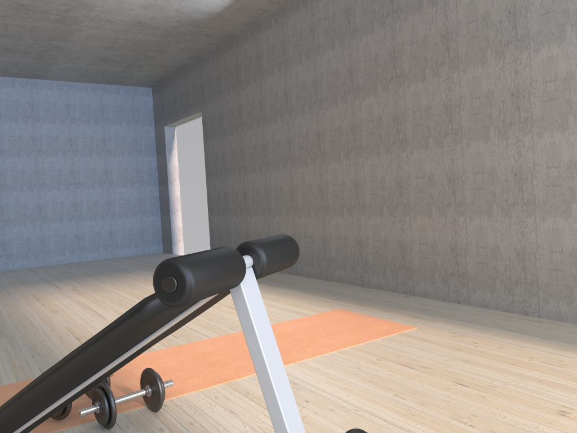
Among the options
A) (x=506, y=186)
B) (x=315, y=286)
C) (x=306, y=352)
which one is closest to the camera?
(x=306, y=352)

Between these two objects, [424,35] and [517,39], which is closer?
[517,39]

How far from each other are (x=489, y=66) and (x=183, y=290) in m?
3.03

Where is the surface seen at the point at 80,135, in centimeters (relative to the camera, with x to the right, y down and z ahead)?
(-322, -126, 774)

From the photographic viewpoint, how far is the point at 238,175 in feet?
20.0

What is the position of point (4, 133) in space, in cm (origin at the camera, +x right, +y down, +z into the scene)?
(-407, -118, 717)

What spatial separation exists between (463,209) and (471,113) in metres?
0.65

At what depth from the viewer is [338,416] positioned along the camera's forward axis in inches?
73.8

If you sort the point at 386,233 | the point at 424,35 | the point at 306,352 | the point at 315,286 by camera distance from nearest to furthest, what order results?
the point at 306,352
the point at 424,35
the point at 386,233
the point at 315,286

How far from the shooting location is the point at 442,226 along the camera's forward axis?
11.9 ft

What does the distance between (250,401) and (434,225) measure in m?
2.15

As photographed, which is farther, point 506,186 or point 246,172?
point 246,172

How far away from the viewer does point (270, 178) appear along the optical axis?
551 centimetres

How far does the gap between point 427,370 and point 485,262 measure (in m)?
1.31

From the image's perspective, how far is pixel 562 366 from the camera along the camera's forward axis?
2.25 meters

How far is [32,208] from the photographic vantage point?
7.37 m

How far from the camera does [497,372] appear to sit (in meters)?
2.23

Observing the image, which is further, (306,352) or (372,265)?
(372,265)

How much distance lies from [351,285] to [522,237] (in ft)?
5.64

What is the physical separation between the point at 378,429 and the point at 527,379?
0.79 meters

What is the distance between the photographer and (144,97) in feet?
27.2

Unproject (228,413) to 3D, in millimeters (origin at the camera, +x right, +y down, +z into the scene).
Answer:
(-235, 772, 1959)

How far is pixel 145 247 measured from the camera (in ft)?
27.3
